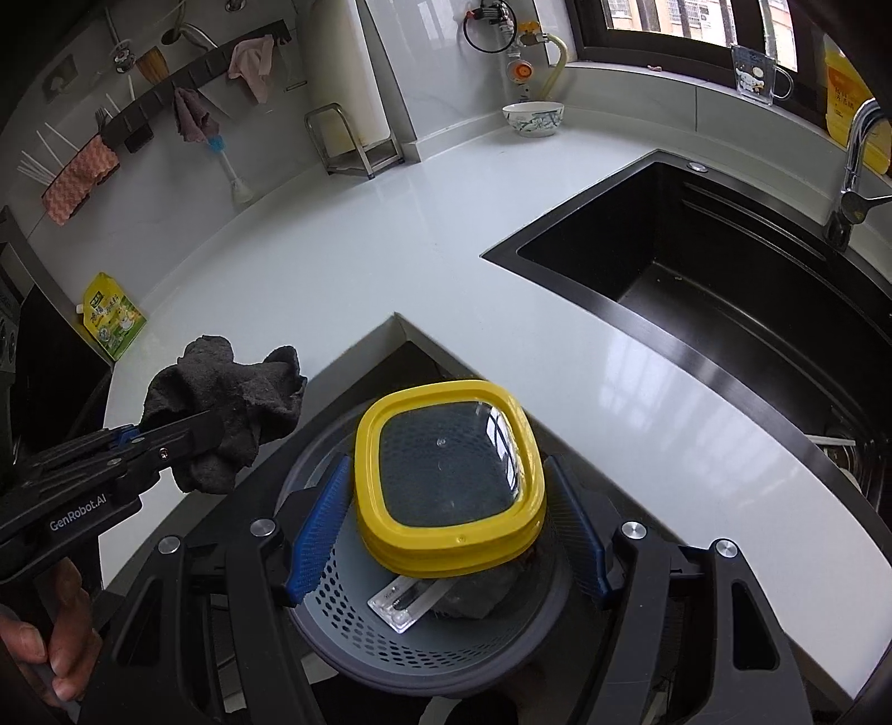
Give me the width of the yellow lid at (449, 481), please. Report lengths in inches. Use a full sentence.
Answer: A grasp on the yellow lid at (449, 481) requires a jaw opening of about 2.4 in.
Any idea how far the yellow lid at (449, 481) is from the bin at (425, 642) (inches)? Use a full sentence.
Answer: The estimated distance from the bin at (425, 642) to the yellow lid at (449, 481) is 11.6 in.
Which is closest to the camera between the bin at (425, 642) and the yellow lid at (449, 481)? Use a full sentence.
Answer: Comparing how far the bin at (425, 642) and the yellow lid at (449, 481) are from the camera, the nearer is the yellow lid.
